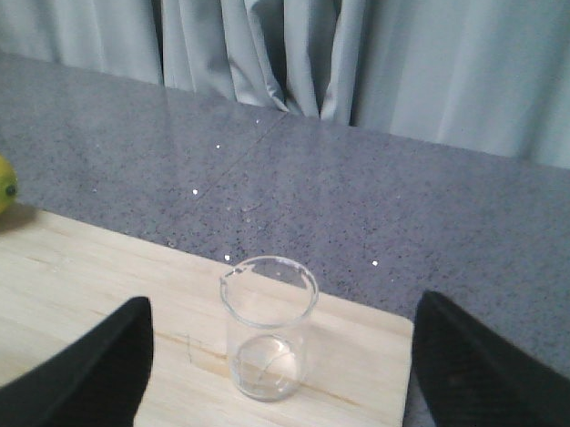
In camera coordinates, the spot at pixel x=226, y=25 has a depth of 0.580 meters.
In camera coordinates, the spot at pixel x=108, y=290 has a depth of 0.297 meters.
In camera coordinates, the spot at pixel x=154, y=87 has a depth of 0.656 meters.
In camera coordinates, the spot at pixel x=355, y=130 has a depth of 0.570 meters.
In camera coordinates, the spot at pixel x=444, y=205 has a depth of 0.436 meters.
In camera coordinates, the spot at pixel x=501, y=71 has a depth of 0.488 meters.
